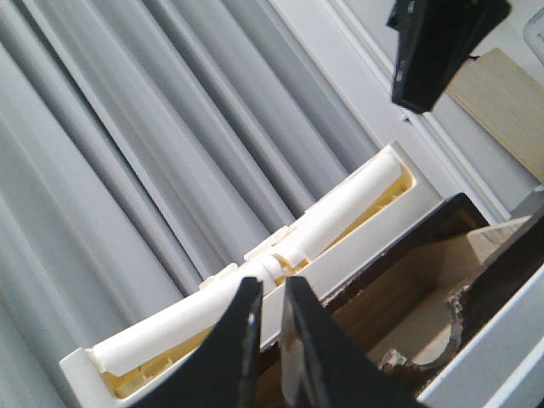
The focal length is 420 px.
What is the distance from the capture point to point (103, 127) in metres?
0.870

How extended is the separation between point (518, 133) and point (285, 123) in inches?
23.53

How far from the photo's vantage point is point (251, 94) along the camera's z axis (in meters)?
1.026

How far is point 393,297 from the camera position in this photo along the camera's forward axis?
0.417m

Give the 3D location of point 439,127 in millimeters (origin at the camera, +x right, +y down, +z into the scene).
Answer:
(425, -153, 1075)

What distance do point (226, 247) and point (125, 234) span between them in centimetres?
20.3

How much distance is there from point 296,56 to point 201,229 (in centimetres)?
52.4

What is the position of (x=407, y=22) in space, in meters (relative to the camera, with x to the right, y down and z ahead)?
(0.065, -0.079, 0.203)

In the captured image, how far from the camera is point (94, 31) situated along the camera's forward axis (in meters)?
0.923

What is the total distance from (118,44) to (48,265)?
1.571 ft

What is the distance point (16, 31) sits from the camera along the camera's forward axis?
867mm

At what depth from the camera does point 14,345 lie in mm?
697

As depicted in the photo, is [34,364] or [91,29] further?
[91,29]

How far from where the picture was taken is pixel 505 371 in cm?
20.7

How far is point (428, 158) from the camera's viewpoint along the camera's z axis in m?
1.078

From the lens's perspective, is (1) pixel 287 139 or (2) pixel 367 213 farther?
(1) pixel 287 139

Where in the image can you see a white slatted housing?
(255, 272)

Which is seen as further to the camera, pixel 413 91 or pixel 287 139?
pixel 287 139
